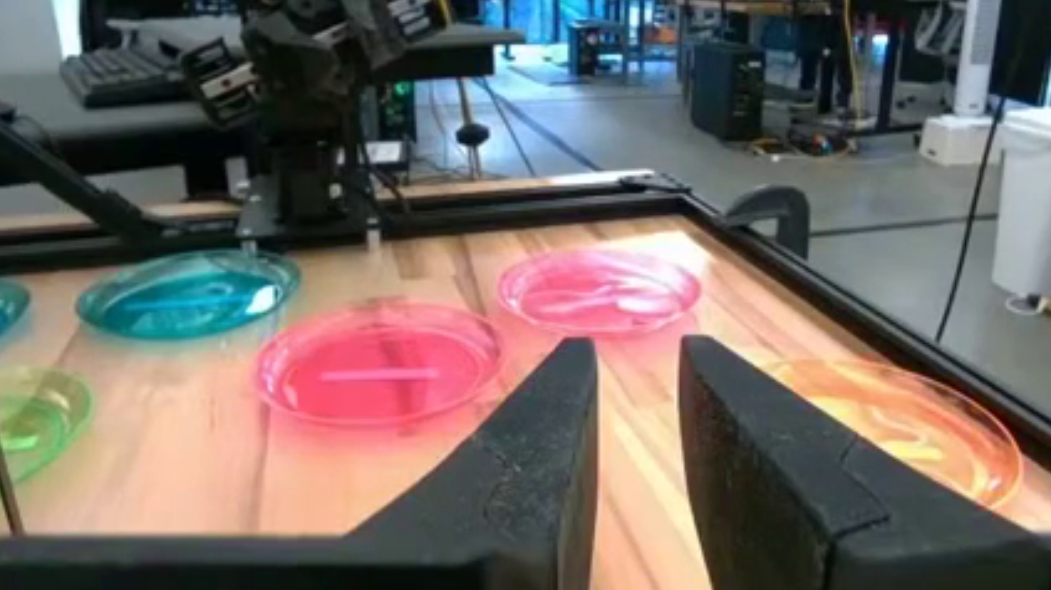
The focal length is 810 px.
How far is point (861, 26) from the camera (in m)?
4.662
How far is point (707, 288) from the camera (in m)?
0.643
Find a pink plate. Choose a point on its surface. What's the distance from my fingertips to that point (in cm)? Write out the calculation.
Where the fingertips would meet: at (646, 368), depth ≈ 10.9 cm
Pink plate: at (385, 360), depth ≈ 52.4 cm
Forward = object depth - fingertip depth = 52.4 - 10.9 = 41.5 cm
Right of the fingertips ≈ -12.9 cm
Down from the fingertips ≈ 6.5 cm
Total distance = √(forward² + right² + down²) = √(41.5² + (-12.9)² + 6.5²) = 43.9 cm
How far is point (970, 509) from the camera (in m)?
0.061
